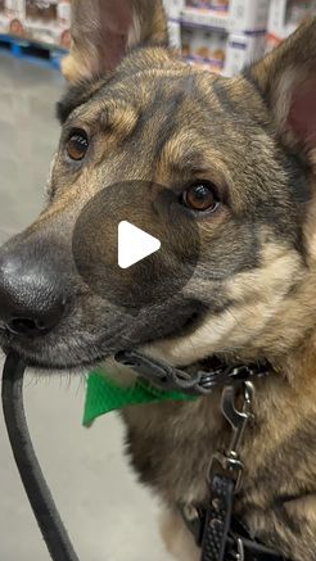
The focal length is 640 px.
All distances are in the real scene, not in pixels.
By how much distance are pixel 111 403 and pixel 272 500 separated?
283mm

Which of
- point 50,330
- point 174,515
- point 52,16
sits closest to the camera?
point 50,330

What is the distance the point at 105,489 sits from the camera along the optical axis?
66.2 inches

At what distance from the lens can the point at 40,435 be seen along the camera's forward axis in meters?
1.81

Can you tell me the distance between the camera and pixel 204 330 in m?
0.91

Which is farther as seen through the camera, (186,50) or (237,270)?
(186,50)

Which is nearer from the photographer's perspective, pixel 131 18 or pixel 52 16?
pixel 131 18

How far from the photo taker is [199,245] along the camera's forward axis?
0.89 m

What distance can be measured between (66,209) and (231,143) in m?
0.26

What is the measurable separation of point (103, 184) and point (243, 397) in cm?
37

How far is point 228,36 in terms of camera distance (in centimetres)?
405

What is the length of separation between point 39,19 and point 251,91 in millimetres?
4775

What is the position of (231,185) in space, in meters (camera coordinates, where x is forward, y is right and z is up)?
(0.91, 0.10, 0.14)

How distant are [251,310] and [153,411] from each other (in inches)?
11.2

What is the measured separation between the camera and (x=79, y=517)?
160cm

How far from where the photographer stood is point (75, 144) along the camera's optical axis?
3.29 ft

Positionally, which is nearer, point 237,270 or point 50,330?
point 50,330

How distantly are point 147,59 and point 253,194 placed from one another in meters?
0.37

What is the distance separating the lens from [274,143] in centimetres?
98

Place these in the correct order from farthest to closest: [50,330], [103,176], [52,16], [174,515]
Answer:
[52,16], [174,515], [103,176], [50,330]

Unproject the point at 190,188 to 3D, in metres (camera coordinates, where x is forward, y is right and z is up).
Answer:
(0.89, 0.05, 0.13)

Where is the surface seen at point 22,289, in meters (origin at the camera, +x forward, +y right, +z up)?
(0.72, -0.15, -0.01)

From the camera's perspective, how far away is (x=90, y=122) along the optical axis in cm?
97
